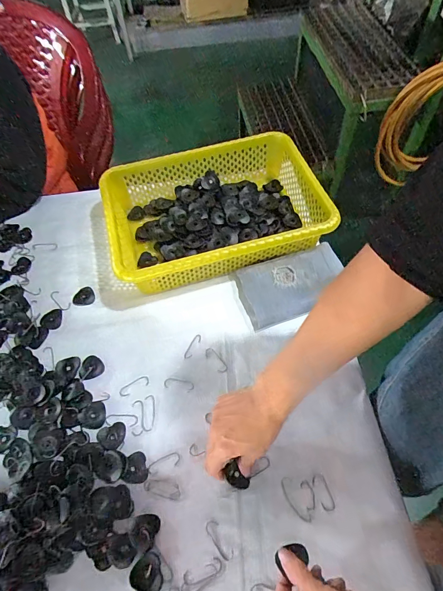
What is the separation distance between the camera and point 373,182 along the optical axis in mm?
1225

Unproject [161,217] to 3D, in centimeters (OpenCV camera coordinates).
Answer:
(-11.2, -14.6, 66.2)

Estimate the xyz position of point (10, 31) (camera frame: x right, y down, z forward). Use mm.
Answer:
(-550, -688, 927)

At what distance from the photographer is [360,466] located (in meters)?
0.43

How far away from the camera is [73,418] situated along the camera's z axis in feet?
1.58

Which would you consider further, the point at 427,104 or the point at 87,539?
the point at 427,104

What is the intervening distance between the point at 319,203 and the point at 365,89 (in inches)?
27.53

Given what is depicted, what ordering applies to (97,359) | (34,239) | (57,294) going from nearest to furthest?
1. (97,359)
2. (57,294)
3. (34,239)

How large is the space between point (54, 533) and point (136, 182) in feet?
1.79

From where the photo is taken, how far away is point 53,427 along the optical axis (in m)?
0.47

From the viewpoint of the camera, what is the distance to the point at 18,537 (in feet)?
1.30

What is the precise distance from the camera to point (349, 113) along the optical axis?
3.612ft

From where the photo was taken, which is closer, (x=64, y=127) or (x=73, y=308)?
(x=73, y=308)

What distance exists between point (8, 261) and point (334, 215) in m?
0.56

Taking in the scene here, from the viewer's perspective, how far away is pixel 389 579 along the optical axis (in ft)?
1.25

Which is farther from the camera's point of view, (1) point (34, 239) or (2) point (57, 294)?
(1) point (34, 239)

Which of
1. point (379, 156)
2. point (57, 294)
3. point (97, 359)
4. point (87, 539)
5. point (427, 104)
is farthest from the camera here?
point (379, 156)

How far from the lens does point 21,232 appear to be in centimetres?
66.9

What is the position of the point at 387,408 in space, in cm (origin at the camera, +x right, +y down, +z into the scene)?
(20.2, 13.8, 43.4)

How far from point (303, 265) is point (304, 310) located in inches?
2.92

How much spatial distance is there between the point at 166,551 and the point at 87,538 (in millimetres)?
92

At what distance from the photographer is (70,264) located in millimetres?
628

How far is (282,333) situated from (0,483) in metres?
0.42
